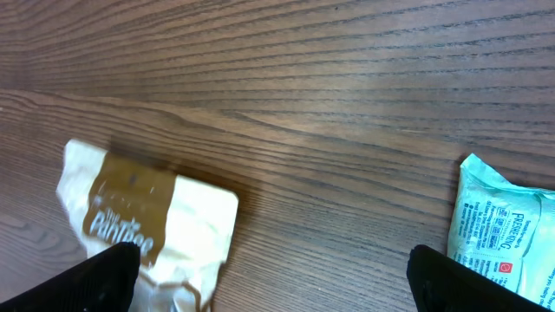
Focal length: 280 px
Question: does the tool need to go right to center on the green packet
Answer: Yes

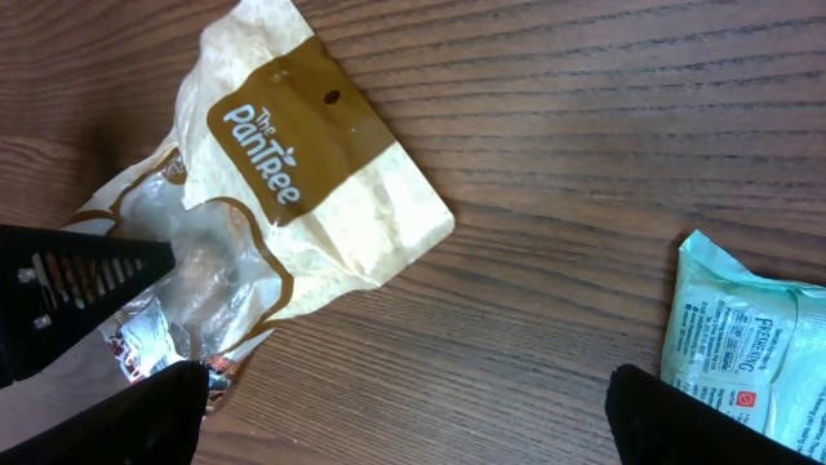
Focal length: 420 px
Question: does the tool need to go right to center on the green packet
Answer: Yes

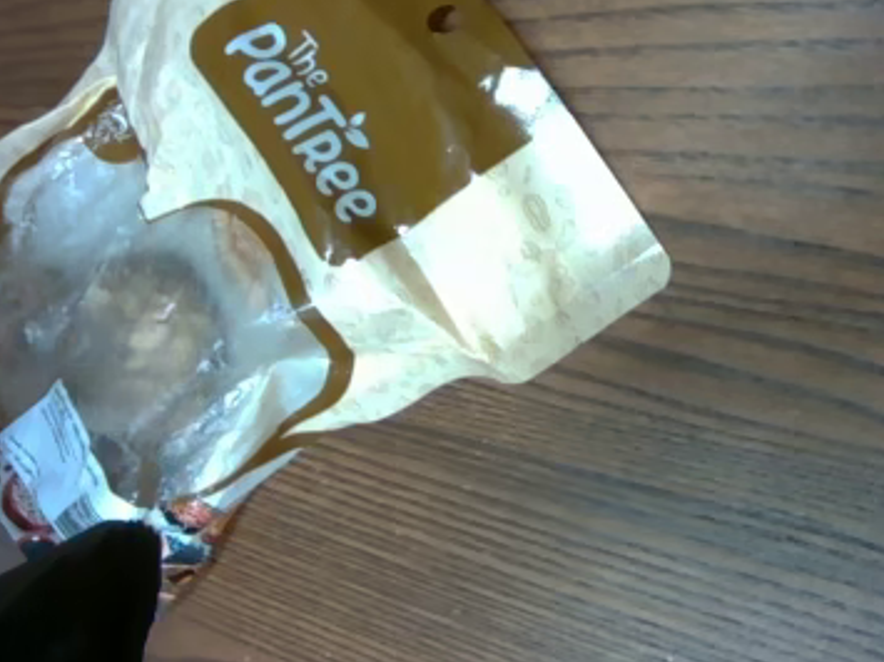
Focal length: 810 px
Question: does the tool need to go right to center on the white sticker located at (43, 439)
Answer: No

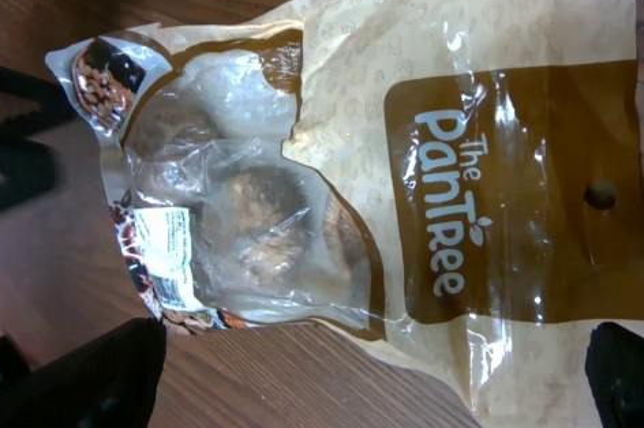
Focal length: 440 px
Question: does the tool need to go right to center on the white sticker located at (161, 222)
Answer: No

